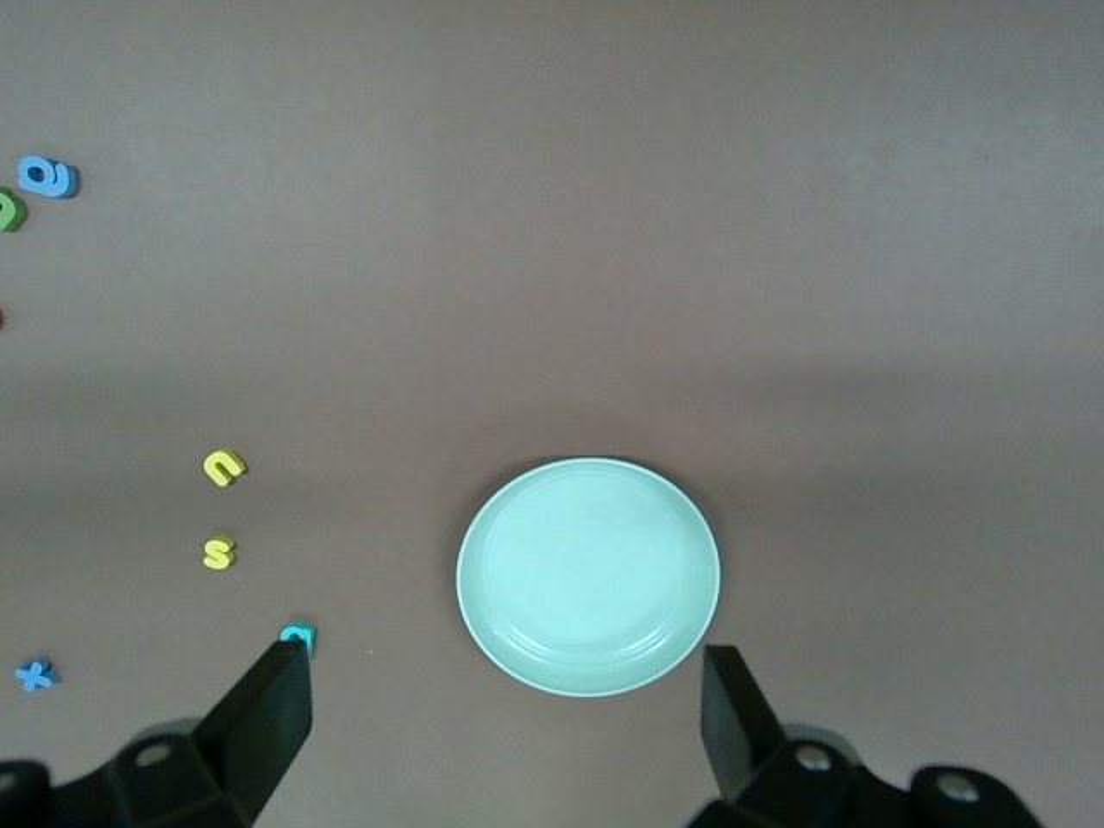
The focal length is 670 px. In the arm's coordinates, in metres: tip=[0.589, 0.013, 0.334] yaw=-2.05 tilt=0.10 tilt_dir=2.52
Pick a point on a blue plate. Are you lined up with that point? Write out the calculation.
Blue plate: at (589, 570)
Where the gripper would land: (543, 399)
Gap right in the picture ≈ 0.033 m
Gap up in the picture ≈ -0.136 m
Picture right, in the arm's axes = (cos(yaw), sin(yaw)) = (cos(-2.05), sin(-2.05)) = (-0.461, -0.887)
Picture up, in the arm's axes = (-sin(yaw), cos(yaw)) = (0.887, -0.461)
Move = gap right · picture right + gap up · picture up = 0.033 · (-0.461, -0.887) + (-0.136) · (0.887, -0.461) = (-0.136, 0.033) m
New position = tip + move = (0.589, 0.013) + (-0.136, 0.033) = (0.453, 0.046) m
Length of the move = √((-0.136)² + 0.033²) = 0.140 m
Lined up (within 0.02 m)? 0.140 ≥ 0.02, so no
